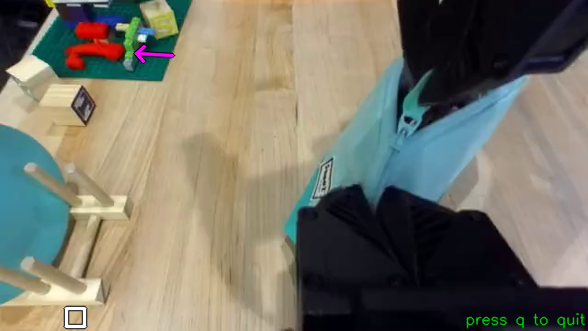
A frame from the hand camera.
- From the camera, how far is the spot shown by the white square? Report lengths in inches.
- 9.4 inches
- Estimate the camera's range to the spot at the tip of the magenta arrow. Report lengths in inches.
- 14.6 inches
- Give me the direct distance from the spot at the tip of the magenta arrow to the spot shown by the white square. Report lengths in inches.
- 10.6 inches
